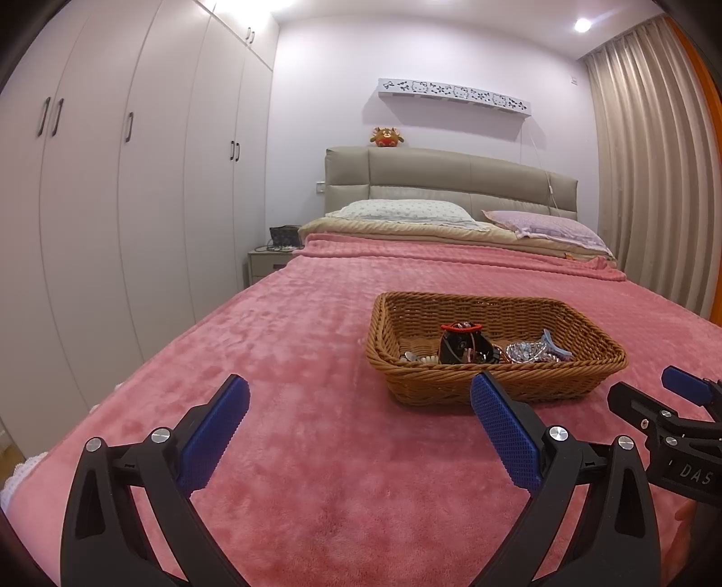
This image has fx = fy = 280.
> The pink blanket at column 293, row 361 — depth? No need to be exact.
~0.3 m
> farther from camera: the brown wicker basket at column 451, row 312 than point column 450, row 169? True or false?
false
> From the camera, how far is point column 339, row 255? No need to be exact.
~1.0 m
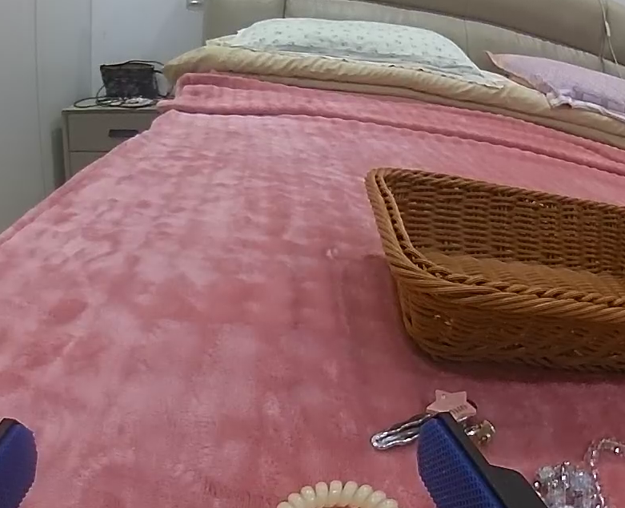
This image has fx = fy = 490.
> Point column 538, row 482 — depth? No need to be exact.
~0.2 m
> farther from camera: point column 415, row 357 than point column 494, row 77? True or false?
false
> From the camera, how far is point column 423, row 156? No need to be exact.
~0.8 m
